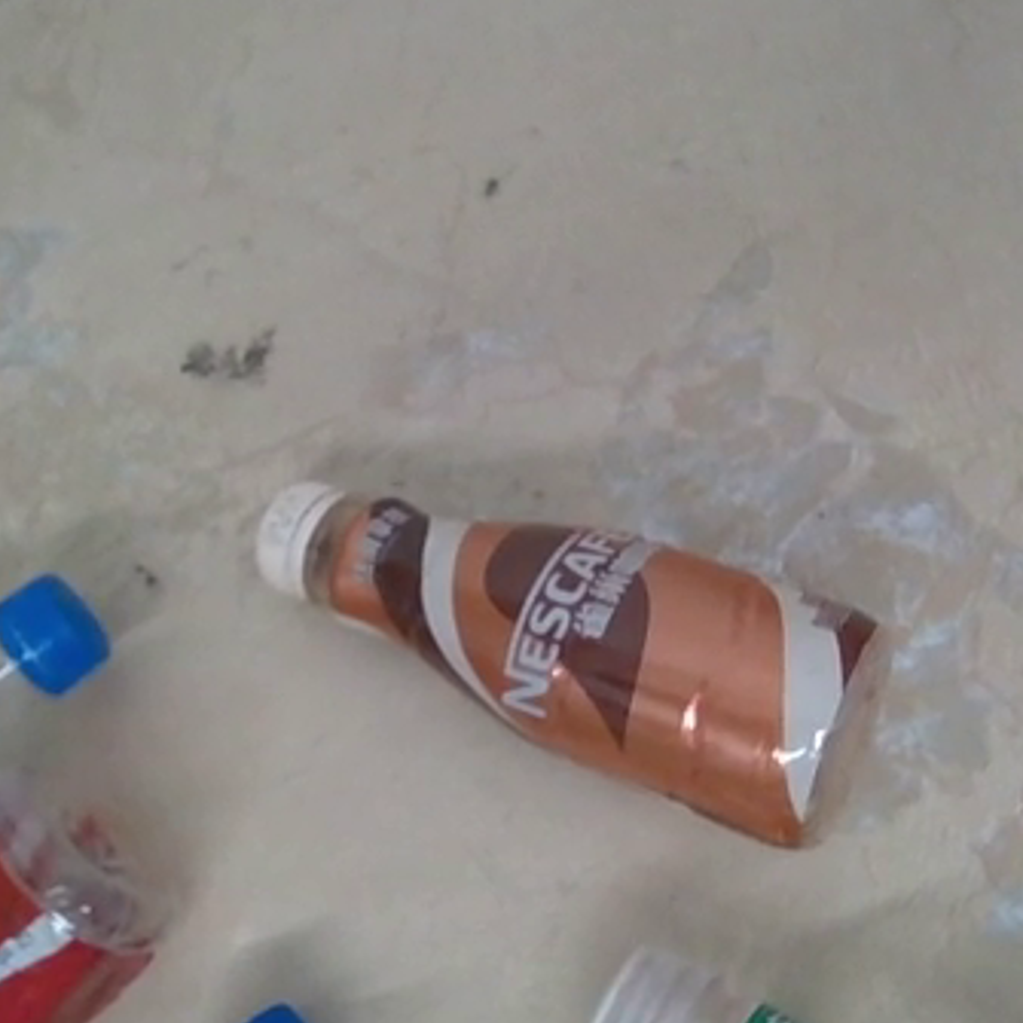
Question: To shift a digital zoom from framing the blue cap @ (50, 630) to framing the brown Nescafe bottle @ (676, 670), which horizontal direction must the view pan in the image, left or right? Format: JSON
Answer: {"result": "right"}

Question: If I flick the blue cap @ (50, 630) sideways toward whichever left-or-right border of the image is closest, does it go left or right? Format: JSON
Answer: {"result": "left"}

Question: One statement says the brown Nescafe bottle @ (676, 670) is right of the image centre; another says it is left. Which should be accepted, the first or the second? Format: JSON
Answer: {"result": "the first"}

